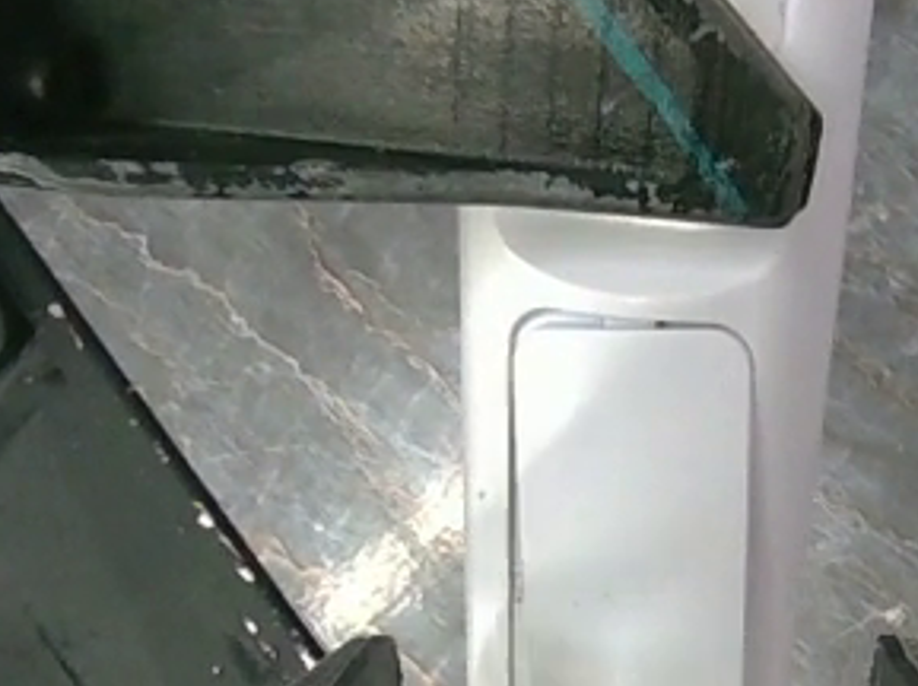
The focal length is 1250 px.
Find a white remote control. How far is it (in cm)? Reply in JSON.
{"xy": [640, 357], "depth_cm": 13.9}
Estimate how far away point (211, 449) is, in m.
0.337
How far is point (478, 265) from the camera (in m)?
0.141
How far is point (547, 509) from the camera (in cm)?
14.9
